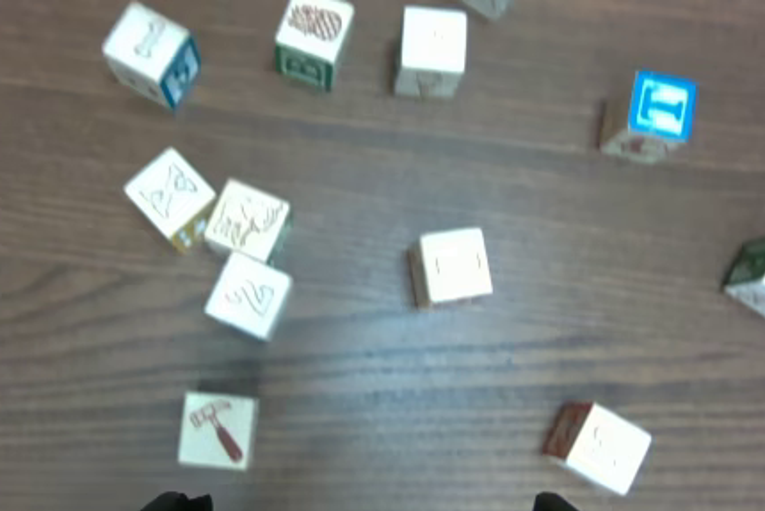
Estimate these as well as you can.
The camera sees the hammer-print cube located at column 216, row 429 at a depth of 249 millimeters.
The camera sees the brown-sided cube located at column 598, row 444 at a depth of 257 millimeters.
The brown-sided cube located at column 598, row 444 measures 43 millimeters across.
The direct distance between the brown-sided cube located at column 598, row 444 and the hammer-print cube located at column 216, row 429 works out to 169 millimeters.
